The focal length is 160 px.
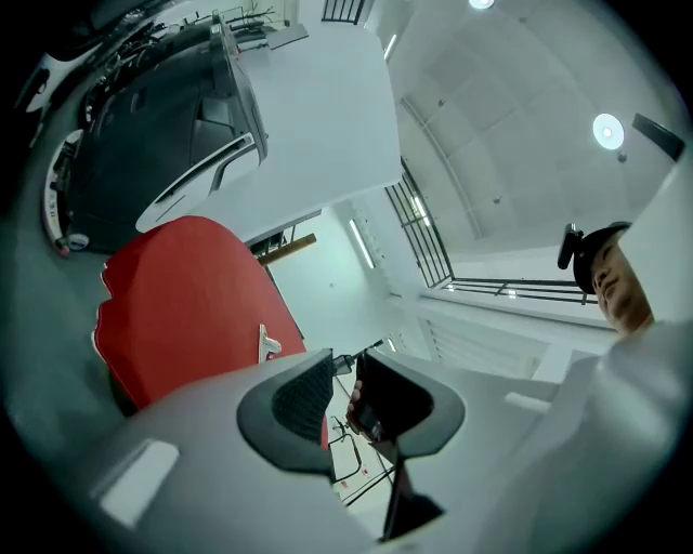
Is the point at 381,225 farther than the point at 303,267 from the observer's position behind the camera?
No

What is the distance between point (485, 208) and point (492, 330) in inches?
155.63

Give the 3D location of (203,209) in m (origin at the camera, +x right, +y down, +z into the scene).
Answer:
(-1.009, -0.441, 0.871)

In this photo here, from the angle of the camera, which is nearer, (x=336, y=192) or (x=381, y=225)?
(x=336, y=192)

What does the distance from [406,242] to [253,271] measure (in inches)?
113.07

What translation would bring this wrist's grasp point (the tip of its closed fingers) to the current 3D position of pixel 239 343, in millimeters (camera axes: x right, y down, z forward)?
(-315, 147, 282)

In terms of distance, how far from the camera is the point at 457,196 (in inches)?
168.14

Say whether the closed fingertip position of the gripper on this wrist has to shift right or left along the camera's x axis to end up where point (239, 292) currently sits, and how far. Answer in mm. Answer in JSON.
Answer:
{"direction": "left", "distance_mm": 404}

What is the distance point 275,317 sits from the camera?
2.531ft

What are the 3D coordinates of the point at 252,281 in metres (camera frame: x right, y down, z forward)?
(-0.446, 0.043, 0.700)

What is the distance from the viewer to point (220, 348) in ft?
1.01

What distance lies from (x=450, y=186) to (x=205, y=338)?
19.965 feet

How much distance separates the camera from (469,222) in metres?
4.28

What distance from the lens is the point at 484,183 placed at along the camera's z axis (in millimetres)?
3334

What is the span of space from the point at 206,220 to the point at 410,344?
4.82m

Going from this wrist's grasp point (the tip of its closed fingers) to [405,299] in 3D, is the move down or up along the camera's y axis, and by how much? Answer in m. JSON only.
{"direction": "down", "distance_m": 0.497}

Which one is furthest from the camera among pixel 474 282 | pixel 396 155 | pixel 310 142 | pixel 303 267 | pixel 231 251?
pixel 303 267

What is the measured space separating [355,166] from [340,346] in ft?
13.24

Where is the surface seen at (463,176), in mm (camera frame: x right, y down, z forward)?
(3384, -2817, 3801)

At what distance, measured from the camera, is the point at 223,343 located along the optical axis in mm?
328

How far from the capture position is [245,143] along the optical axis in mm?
537

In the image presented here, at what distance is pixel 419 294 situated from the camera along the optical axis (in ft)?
10.27

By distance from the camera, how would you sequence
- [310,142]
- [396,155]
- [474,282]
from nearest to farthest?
[310,142] → [396,155] → [474,282]

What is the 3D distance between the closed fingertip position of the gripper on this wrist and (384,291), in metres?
4.27

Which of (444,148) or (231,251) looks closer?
(231,251)

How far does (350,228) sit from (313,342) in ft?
9.94

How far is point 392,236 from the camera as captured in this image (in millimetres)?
3045
